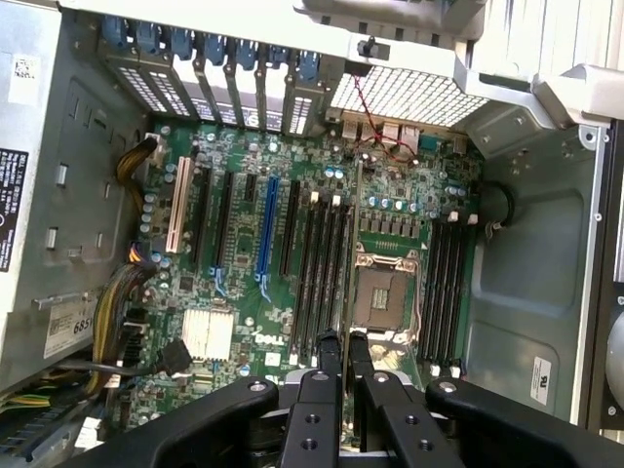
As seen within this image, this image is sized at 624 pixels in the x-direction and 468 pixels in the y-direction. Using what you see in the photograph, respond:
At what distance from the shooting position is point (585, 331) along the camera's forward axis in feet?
0.77

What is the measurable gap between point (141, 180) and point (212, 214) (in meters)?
0.07

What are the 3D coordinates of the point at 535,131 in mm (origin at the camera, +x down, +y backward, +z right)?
(-73, -260, 153)

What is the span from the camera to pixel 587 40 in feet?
1.40

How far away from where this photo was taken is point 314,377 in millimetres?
114

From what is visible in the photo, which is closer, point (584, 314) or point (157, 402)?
point (584, 314)

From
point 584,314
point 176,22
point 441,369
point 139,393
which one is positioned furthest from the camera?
point 441,369

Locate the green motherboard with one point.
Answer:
(244, 292)

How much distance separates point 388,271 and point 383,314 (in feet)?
0.14

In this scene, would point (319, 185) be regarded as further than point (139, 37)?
Yes

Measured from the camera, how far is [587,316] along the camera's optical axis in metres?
0.23

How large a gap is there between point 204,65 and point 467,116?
21.1 cm

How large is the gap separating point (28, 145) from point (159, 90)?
115 millimetres

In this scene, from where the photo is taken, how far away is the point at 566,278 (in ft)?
0.83

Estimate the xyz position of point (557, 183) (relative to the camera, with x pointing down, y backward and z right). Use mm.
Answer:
(-40, -275, 178)

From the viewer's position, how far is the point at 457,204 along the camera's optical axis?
38.4cm

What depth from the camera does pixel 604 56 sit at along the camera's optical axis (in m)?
0.43

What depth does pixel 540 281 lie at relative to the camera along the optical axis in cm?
28.3
